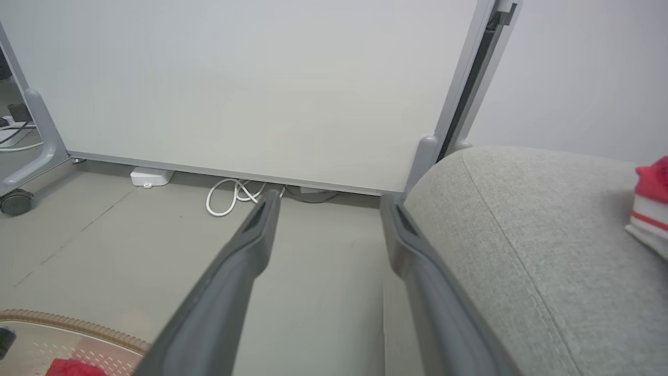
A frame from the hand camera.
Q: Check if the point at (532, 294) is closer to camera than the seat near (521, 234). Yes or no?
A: Yes
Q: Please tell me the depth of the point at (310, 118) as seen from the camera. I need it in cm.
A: Roughly 56.7 cm
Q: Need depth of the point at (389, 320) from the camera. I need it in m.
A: Roughly 0.309 m
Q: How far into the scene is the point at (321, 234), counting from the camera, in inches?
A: Roughly 24.5 in
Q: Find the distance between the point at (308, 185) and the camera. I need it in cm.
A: Roughly 67.0 cm
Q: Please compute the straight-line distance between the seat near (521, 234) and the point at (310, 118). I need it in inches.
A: Roughly 18.4 in
